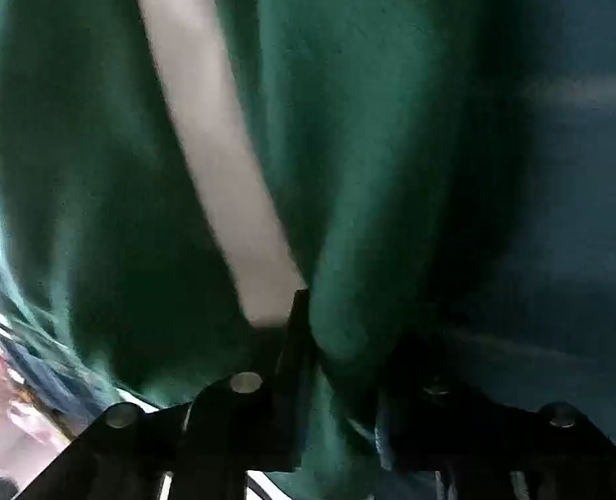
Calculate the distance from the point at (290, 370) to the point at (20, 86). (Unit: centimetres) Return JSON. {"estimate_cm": 12.1}
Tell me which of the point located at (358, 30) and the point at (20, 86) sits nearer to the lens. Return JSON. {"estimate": "point located at (358, 30)"}
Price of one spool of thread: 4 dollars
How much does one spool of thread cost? One spool of thread costs 4 dollars.
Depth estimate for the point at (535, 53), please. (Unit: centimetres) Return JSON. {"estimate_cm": 5.6}
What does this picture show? It is a close-up of dark green fabric with a pale stripe, bunched between the dark jaws of a gripper, with a dark bluish surface to the right.
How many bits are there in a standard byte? A standard byte has eight bits.
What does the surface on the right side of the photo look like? Dark and bluish with faint pale lines
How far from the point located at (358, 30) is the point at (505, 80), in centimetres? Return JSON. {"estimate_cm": 2.8}
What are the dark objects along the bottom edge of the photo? They are the black jaws of a gripper.
